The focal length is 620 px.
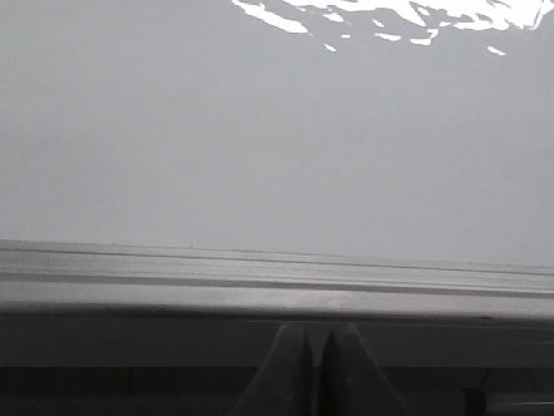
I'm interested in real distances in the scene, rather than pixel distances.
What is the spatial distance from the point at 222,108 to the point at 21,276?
74 mm

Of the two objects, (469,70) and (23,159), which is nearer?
(23,159)

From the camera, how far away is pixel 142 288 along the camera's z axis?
7.15 inches

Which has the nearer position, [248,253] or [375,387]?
[375,387]

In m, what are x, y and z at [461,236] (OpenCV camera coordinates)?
(0.062, 0.009, 0.202)

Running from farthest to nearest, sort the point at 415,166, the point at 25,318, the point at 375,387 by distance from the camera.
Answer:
the point at 415,166, the point at 25,318, the point at 375,387

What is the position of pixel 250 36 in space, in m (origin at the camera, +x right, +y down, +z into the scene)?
(-0.008, -0.054, 0.195)

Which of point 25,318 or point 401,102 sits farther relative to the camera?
point 401,102

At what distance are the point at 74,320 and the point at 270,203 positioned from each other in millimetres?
64

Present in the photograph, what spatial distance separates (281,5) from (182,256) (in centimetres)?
8.6

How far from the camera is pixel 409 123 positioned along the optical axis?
0.665 feet

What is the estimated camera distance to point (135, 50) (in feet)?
0.618

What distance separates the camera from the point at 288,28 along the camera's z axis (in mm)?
198

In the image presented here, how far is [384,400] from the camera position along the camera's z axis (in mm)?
85

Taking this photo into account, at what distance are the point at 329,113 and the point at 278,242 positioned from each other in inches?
1.77

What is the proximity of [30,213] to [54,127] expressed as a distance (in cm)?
2.5

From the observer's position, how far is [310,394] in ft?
0.299

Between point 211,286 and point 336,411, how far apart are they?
0.102 m

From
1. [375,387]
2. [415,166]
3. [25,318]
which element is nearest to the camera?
[375,387]

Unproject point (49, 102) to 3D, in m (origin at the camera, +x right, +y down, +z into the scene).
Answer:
(-0.065, -0.030, 0.182)

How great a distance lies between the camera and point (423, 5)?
20.8cm

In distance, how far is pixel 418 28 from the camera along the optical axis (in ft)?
0.678

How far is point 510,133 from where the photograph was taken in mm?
209
